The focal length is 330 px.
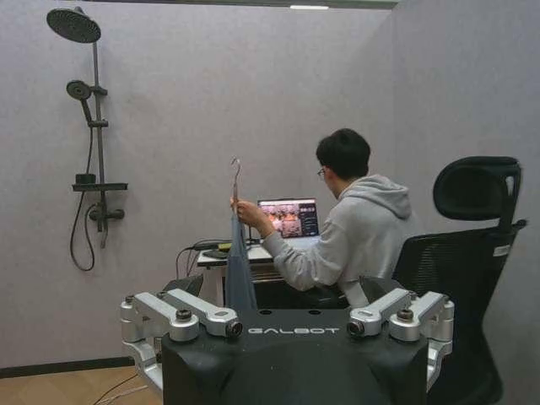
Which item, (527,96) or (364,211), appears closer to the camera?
(364,211)

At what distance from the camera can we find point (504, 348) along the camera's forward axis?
1.376m

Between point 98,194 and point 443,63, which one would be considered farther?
point 98,194

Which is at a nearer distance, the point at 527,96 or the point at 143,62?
the point at 527,96

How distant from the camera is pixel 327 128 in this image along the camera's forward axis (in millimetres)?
2106

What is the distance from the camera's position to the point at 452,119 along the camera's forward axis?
1.625 metres

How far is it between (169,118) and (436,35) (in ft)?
5.098

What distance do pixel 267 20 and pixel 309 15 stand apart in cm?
27.2

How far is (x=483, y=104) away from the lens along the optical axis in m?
1.433

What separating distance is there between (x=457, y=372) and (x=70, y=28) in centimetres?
216.1

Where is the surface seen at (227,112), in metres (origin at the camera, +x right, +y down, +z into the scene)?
(-0.242, -0.571, 2.049)

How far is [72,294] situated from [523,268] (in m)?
2.312

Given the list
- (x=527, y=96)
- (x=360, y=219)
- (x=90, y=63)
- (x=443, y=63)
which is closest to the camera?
(x=360, y=219)

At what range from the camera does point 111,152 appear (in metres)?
1.983

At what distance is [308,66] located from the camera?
6.856 feet

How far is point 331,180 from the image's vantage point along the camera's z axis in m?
1.265

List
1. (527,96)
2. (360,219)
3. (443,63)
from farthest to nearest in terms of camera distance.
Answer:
(443,63) → (527,96) → (360,219)

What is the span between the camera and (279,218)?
1.910 metres

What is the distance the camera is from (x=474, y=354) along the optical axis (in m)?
1.092

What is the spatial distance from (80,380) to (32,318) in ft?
1.550

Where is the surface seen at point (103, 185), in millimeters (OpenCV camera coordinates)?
(-922, -110, 1861)

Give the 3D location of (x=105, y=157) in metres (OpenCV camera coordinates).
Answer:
(-0.966, -0.285, 1.981)

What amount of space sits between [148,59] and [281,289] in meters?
1.556
